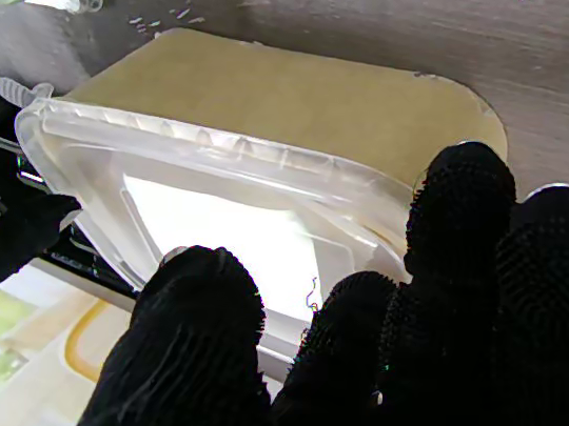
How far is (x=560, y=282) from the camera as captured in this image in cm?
8.8

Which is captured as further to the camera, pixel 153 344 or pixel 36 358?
pixel 36 358

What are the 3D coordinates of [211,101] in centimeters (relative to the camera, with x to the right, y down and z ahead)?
(-2.1, -3.4, 18.0)

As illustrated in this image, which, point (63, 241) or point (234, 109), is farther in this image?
point (63, 241)

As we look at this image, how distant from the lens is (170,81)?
193 millimetres

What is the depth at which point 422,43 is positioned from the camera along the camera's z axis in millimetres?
167

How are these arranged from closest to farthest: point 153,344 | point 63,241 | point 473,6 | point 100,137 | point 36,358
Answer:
1. point 153,344
2. point 473,6
3. point 100,137
4. point 63,241
5. point 36,358

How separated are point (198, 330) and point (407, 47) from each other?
112 mm

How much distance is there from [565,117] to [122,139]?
133 millimetres

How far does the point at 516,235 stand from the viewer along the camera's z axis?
3.72 inches

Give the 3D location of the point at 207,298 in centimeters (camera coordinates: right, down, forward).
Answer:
(-1.3, 1.5, 10.7)

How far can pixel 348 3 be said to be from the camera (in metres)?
0.17

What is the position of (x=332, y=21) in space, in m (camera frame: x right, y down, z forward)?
(0.015, -0.061, 0.181)

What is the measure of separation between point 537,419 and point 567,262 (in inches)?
1.00

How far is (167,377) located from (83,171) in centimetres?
13.6

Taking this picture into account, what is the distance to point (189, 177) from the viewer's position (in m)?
0.18

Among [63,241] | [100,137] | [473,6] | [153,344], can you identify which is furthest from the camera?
[63,241]

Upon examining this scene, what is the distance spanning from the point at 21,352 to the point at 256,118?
48.0cm

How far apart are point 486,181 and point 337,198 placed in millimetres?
66

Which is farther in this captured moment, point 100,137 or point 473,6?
point 100,137

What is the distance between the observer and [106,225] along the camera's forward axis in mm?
237

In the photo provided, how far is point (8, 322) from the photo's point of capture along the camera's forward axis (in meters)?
0.60

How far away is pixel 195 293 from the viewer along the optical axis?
0.11m
